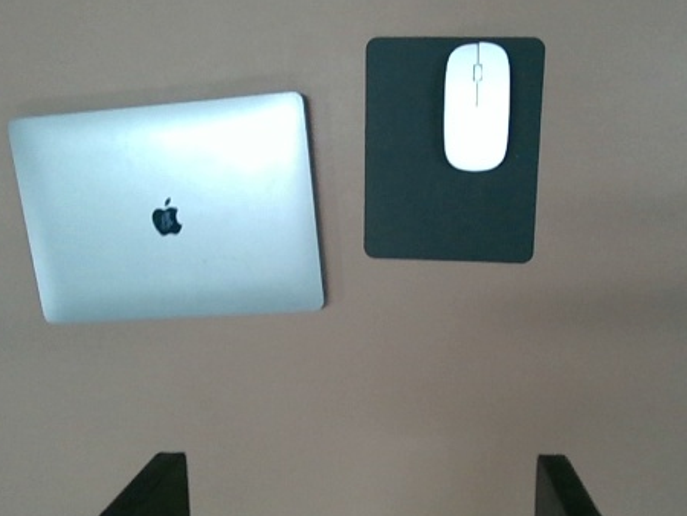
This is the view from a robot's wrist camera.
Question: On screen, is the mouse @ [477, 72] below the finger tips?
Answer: no

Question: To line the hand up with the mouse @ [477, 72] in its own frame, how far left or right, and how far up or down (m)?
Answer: right 0.080m, up 0.198m

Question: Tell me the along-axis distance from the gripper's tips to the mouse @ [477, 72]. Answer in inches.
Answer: about 15.1in

